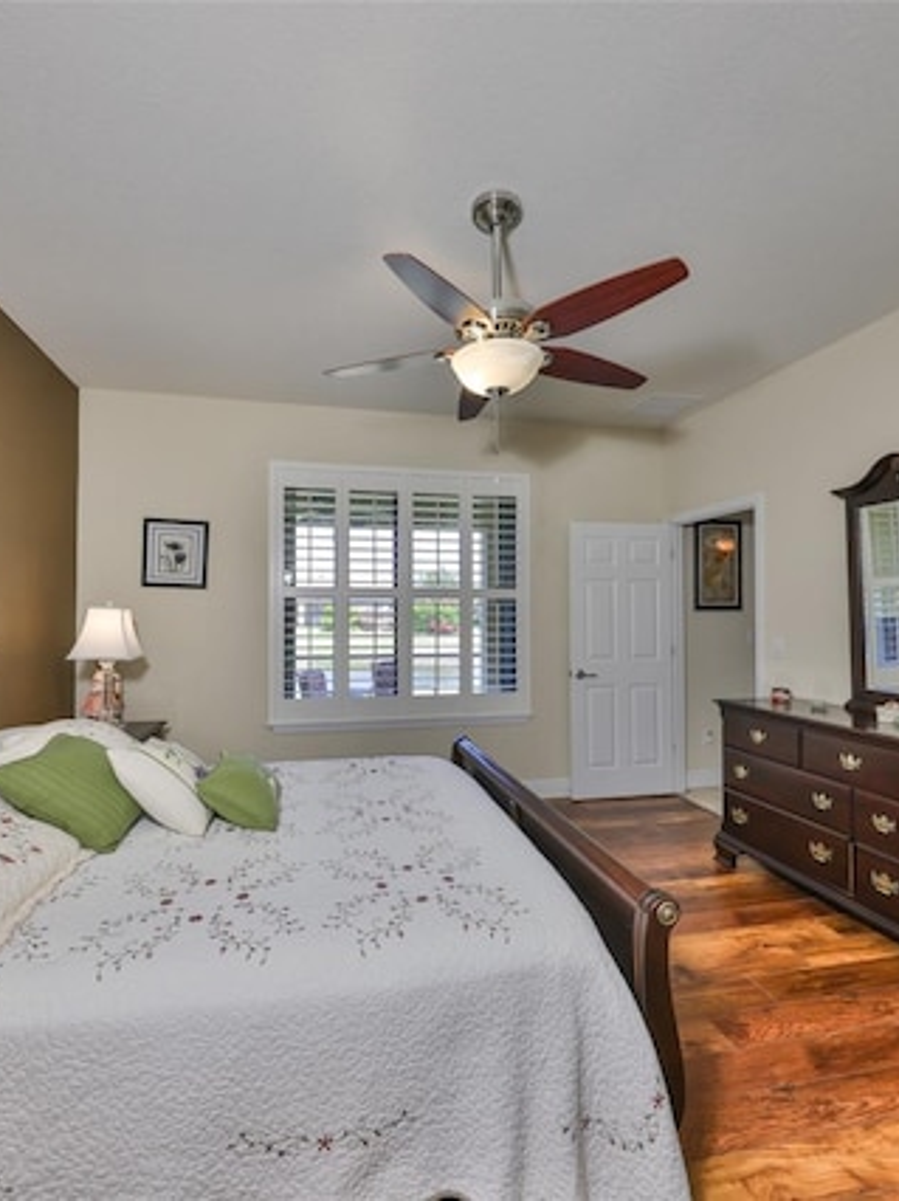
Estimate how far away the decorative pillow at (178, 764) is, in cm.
220.3
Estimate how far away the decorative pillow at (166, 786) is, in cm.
194.1
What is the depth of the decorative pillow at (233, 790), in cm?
201.0
